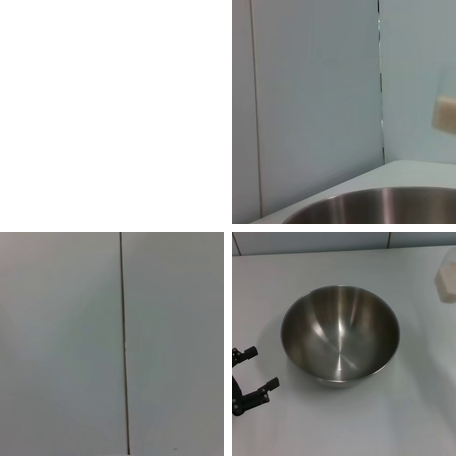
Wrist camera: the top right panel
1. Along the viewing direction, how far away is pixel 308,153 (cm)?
74.1 centimetres
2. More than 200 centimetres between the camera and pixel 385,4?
no
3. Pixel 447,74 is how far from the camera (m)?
0.875 metres
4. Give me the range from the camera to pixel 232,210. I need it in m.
0.606 metres
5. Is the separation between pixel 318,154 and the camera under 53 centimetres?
no
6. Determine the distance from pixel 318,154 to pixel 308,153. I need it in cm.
3.1 centimetres
